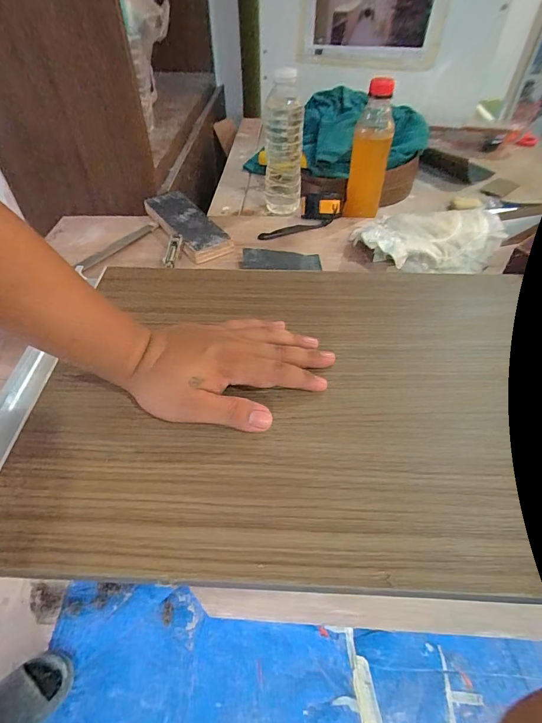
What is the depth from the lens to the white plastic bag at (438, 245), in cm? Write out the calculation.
Edge pixels: (351, 242), (506, 236)
Physical size across the line of sight: about 19.9 cm
Size in the image = sqrt((506 - 351)^2 + (242 - 236)^2) = 155 px
Focal length: about 390 px
Depth = focal length * physical size / size in the image = 390 * 19.9 / 155 = 50.1 cm
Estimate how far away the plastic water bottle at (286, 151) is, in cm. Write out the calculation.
Edge pixels: (284, 67), (283, 216)
Physical size across the line of sight: about 22.0 cm
Size in the image = sqrt((284 - 283)^2 + (216 - 67)^2) = 149 px
Depth = focal length * physical size / size in the image = 390 * 22.0 / 149 = 57.6 cm
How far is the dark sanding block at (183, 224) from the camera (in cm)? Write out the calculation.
Edge pixels: (157, 195), (218, 258)
Physical size across the line of sight: about 12.5 cm
Size in the image = sqrt((218 - 157)^2 + (258 - 195)^2) = 88 px
Depth = focal length * physical size / size in the image = 390 * 12.5 / 88 = 55.4 cm
